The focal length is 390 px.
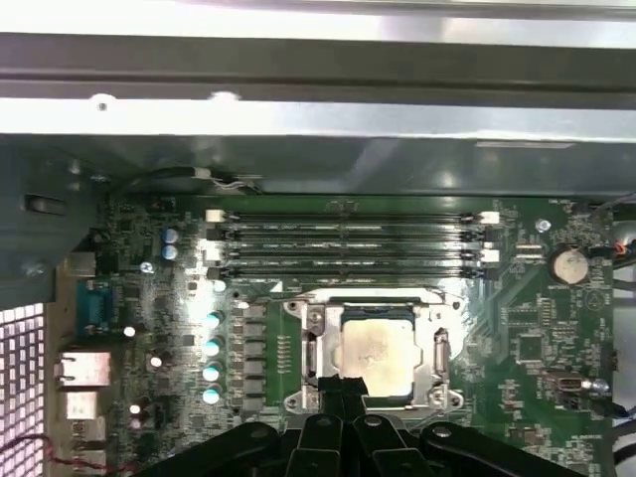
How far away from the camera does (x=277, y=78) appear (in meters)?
0.077

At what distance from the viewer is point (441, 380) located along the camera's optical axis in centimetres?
22.6

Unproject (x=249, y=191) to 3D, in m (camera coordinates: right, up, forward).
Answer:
(-0.039, 0.030, 0.225)

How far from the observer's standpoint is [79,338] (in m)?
0.211

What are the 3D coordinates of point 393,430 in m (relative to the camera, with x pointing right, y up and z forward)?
(0.021, -0.053, 0.110)

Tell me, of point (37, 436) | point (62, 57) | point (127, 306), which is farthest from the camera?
point (127, 306)

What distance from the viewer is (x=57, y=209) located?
0.150m

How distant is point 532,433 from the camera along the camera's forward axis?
0.233 meters

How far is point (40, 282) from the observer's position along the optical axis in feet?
0.601

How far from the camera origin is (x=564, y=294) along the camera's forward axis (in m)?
0.234

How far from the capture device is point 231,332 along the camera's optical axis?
226 mm

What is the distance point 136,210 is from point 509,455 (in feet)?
0.694

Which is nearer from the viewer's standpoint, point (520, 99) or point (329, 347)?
point (520, 99)

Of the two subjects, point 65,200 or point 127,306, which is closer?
point 65,200

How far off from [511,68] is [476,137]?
0.015 meters

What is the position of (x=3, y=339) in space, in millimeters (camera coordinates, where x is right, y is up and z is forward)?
(-131, -40, 161)

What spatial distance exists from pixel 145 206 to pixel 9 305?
0.273 ft

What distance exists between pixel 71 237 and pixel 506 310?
0.759 ft

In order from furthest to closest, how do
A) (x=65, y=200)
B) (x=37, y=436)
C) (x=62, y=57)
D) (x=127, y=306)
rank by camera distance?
(x=127, y=306)
(x=37, y=436)
(x=65, y=200)
(x=62, y=57)

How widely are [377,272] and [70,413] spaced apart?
0.577ft

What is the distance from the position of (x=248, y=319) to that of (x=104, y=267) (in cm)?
8.6

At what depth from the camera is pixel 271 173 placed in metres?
0.187

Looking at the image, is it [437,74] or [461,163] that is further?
[461,163]
